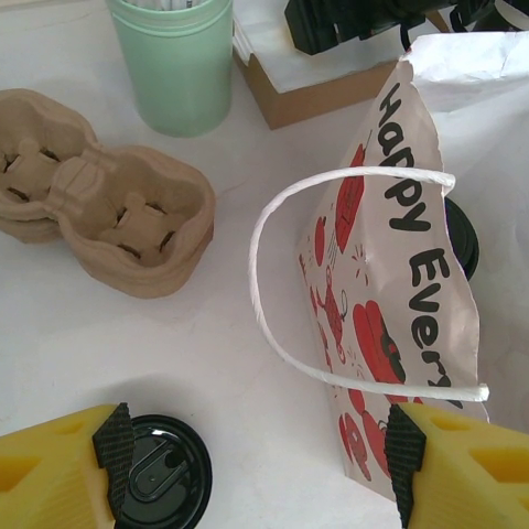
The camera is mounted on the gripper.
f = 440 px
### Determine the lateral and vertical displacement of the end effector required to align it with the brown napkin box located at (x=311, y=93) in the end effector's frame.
Move 57 millimetres to the right and 38 millimetres up.

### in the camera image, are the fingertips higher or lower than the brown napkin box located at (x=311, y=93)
In the camera image, the fingertips appear lower than the brown napkin box located at (x=311, y=93).

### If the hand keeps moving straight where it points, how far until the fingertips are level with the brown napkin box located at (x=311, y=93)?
402 millimetres ahead.

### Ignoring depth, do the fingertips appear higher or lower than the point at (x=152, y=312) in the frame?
In the frame, the fingertips appear lower than the point at (x=152, y=312).

